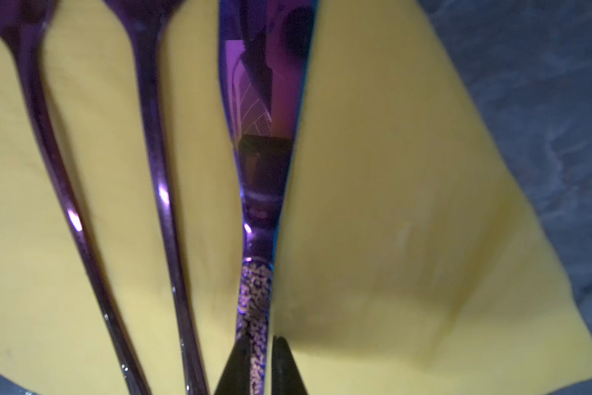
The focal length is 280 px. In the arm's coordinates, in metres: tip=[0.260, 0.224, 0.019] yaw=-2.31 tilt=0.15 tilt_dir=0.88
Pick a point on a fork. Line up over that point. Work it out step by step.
Fork: at (159, 162)
Where the gripper would land: (256, 353)
Error right in the image ≈ -0.025 m
Error up in the image ≈ 0.063 m
Image right, in the arm's axes = (cos(yaw), sin(yaw)) = (cos(-2.31), sin(-2.31)) = (-0.674, -0.739)
Image up, in the arm's axes = (-sin(yaw), cos(yaw)) = (0.739, -0.674)
Move = error right × image right + error up × image up = -0.025 × (-0.674, -0.739) + 0.063 × (0.739, -0.674) = (0.063, -0.024) m
Goal = tip + move = (0.260, 0.224) + (0.063, -0.024) = (0.323, 0.200) m
Length of the move = √(0.063² + (-0.024)²) = 0.067 m
Lined up to begin with (within 0.02 m)? 0.067 ≥ 0.02, so no
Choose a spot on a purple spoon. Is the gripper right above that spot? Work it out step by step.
Purple spoon: at (52, 162)
Where the gripper would land: (256, 353)
Error right in the image ≈ -0.056 m
Error up in the image ≈ 0.061 m
Image right, in the arm's axes = (cos(yaw), sin(yaw)) = (cos(-2.31), sin(-2.31)) = (-0.674, -0.739)
Image up, in the arm's axes = (-sin(yaw), cos(yaw)) = (0.739, -0.674)
Move = error right × image right + error up × image up = -0.056 × (-0.674, -0.739) + 0.061 × (0.739, -0.674) = (0.083, 0.000) m
Goal = tip + move = (0.260, 0.224) + (0.083, 0.000) = (0.343, 0.224) m
Length of the move = √(0.083² + 0.000²) = 0.083 m
Lined up (within 0.02 m)? 0.083 ≥ 0.02, so no
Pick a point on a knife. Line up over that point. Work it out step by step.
Knife: at (260, 162)
Where the gripper would land: (256, 353)
Error right in the image ≈ 0.002 m
Error up in the image ≈ 0.064 m
Image right, in the arm's axes = (cos(yaw), sin(yaw)) = (cos(-2.31), sin(-2.31)) = (-0.674, -0.739)
Image up, in the arm's axes = (-sin(yaw), cos(yaw)) = (0.739, -0.674)
Move = error right × image right + error up × image up = 0.002 × (-0.674, -0.739) + 0.064 × (0.739, -0.674) = (0.046, -0.045) m
Goal = tip + move = (0.260, 0.224) + (0.046, -0.045) = (0.306, 0.179) m
Length of the move = √(0.046² + (-0.045)²) = 0.064 m
Lined up to begin with (within 0.02 m)? 0.064 ≥ 0.02, so no
